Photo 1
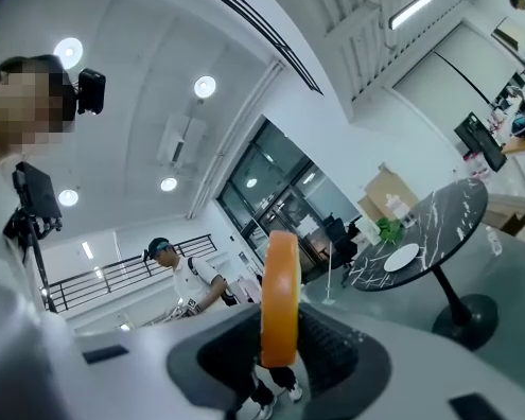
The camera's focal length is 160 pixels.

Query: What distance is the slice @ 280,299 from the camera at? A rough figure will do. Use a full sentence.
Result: The depth of the slice @ 280,299 is 9 cm.
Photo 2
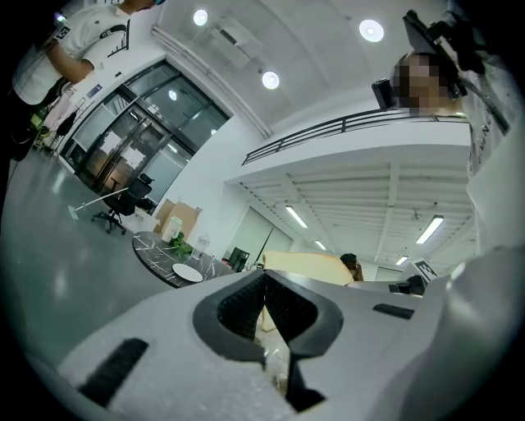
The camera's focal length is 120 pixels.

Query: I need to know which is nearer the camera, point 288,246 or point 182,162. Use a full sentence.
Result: Between point 288,246 and point 182,162, the one more in the foreground is point 182,162.
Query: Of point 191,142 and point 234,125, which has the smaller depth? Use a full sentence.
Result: Of point 191,142 and point 234,125, the lower depth value goes to point 191,142.
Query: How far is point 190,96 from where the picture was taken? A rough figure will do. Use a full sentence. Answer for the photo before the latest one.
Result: The range from the camera to point 190,96 is 377 cm.
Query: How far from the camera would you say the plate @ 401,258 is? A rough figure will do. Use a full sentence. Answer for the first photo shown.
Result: The range from the camera to the plate @ 401,258 is 46 cm.
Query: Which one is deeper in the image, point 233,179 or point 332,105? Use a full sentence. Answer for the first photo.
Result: Checking point 332,105 against point 233,179, the farther from the camera turns out to be point 233,179.
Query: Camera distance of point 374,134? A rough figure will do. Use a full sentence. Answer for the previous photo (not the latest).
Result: Looking through the camera, point 374,134 is about 278 cm away.
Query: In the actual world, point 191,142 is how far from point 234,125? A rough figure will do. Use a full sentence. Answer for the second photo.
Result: A straight line from point 191,142 to point 234,125 would be 161 cm long.
